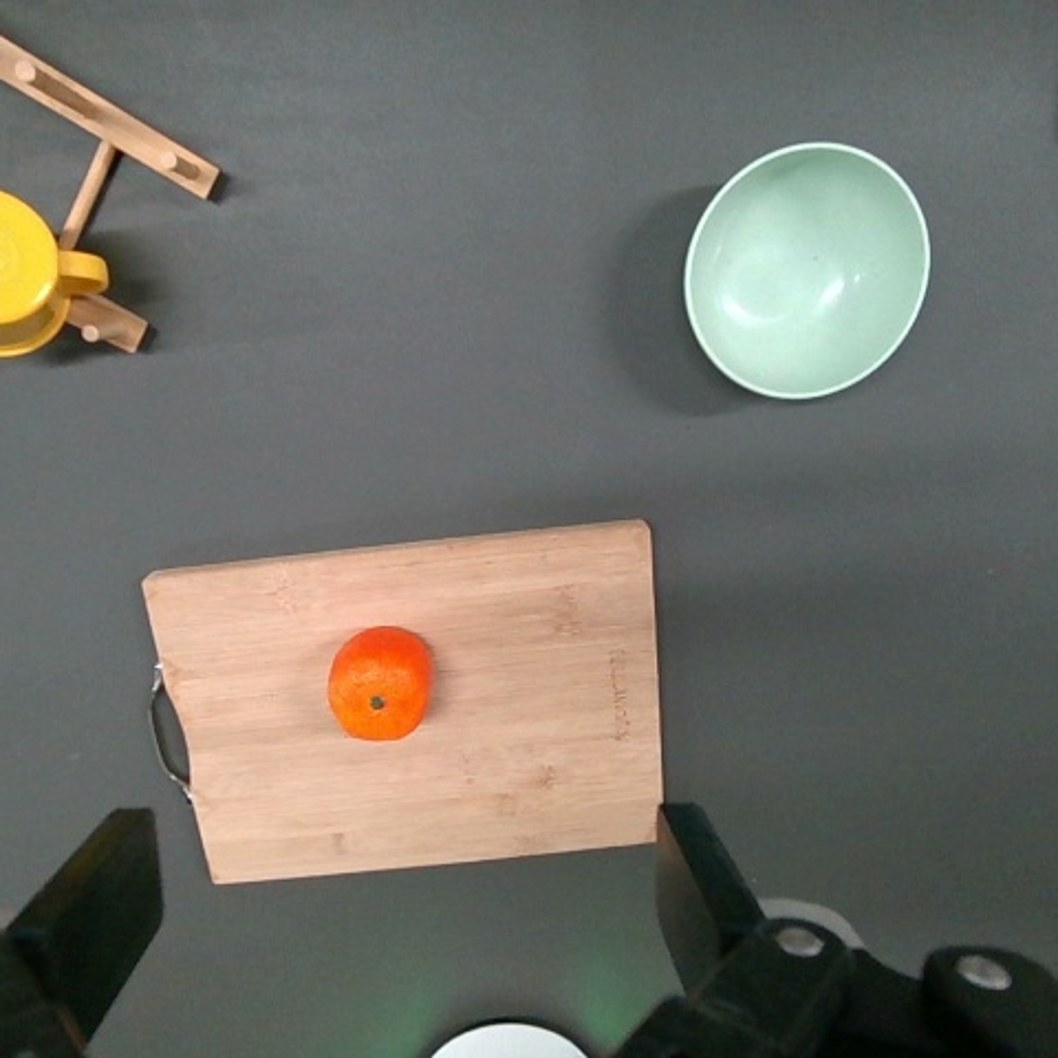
### Determine the physical width of the orange. In centimeters, please. Format: JSON
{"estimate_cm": 6.6}

### Camera-to-board range? In centimeters, please. Format: JSON
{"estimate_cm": 57.7}

### I'd like to know the distance between the board at x=503, y=686 and the orange at x=382, y=682. In centimeters, please. Format: JSON
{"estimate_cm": 9.7}

